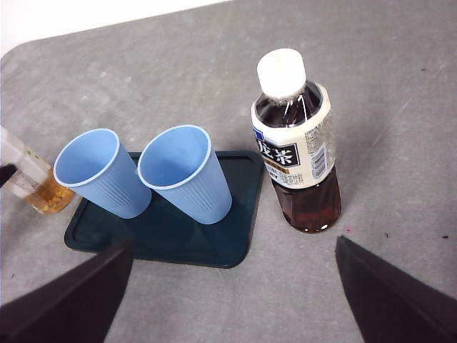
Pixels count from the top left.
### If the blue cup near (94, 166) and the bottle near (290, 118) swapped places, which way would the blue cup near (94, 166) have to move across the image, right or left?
right

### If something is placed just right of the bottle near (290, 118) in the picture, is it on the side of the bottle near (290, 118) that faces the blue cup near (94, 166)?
no

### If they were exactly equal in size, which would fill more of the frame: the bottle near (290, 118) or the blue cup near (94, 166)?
the bottle

